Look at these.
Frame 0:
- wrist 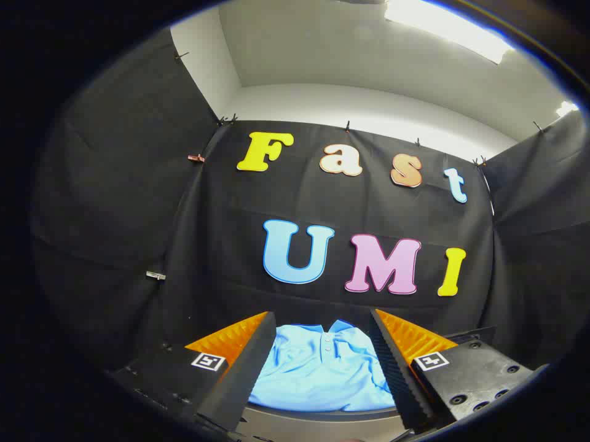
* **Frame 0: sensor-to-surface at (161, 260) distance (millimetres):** 788
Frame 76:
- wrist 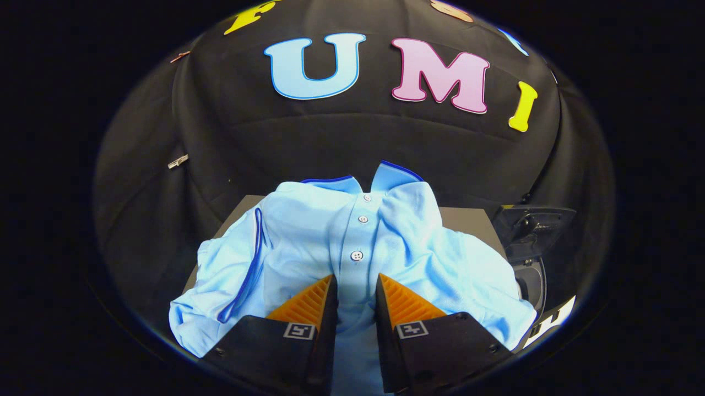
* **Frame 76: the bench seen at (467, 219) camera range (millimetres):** 219
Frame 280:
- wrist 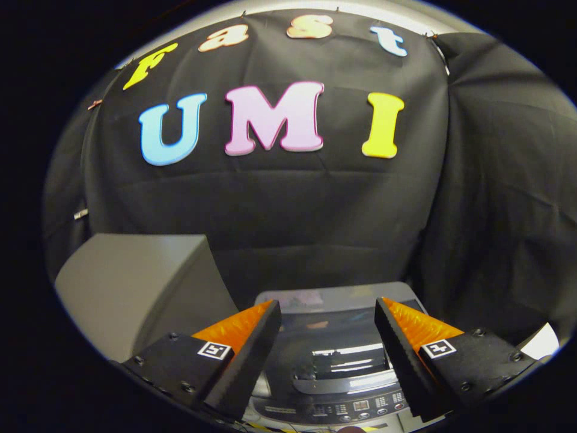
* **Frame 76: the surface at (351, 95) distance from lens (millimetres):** 501
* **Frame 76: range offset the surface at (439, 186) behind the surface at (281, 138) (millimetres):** 157
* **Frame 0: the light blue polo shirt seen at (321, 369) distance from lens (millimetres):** 227
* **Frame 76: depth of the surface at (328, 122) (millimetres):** 575
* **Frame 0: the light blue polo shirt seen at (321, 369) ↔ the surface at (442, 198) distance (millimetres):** 1202
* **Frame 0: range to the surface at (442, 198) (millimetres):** 951
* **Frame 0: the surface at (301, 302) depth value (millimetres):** 847
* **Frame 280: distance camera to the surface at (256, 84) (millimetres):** 510
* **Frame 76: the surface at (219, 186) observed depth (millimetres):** 721
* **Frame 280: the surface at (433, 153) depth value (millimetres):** 623
